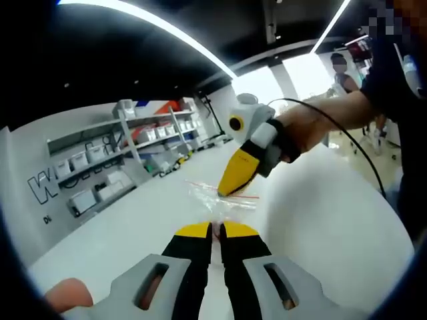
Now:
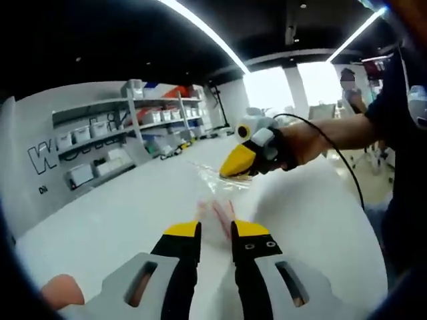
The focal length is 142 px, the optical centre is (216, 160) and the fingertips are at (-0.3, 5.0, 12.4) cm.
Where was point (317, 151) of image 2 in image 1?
[321, 135]
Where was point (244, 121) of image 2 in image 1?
[235, 112]
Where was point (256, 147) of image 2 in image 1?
[258, 149]
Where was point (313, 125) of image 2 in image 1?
[313, 106]
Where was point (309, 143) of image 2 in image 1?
[311, 128]
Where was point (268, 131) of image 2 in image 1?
[269, 127]
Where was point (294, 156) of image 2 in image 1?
[296, 146]
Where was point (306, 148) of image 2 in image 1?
[308, 134]
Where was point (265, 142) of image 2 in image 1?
[268, 143]
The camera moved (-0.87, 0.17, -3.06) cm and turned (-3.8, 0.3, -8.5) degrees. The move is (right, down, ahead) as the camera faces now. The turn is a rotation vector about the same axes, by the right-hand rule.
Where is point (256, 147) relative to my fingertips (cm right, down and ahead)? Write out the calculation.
In image 1: (258, 149)
Lens distortion: small
Corrected for the turn = (258, 149) rotated by (3.8, -0.3, 8.5) degrees = (259, 146)
Shift in x = 259 − 256 = 3 px, too small to triangulate
Estimated depth ≈ 17.2 cm
Right of the camera ≈ 5.0 cm
Down from the camera ≈ -1.7 cm
From the fingertips = (right, down, depth) − fingertips = (5.0, -1.7, 17.2) − (-0.3, 5.0, 12.4) = (5.3, -6.7, 4.8) cm
Would closing now pinch that exact spot? no
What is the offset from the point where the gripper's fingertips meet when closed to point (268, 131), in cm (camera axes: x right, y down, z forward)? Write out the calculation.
In image 1: (269, 127)
Lens distortion: small
Corrected for the turn = (269, 127) rotated by (3.8, -0.3, 8.5) degrees = (274, 125)
Shift in x = 274 − 268 = 6 px, too small to triangulate
Estimated depth ≈ 18.3 cm
Right of the camera ≈ 7.2 cm
Down from the camera ≈ -4.0 cm
From the fingertips = (right, down, depth) − fingertips = (7.2, -4.0, 18.3) − (-0.3, 5.0, 12.4) = (7.5, -9.0, 5.9) cm
Would closing now pinch that exact spot? no
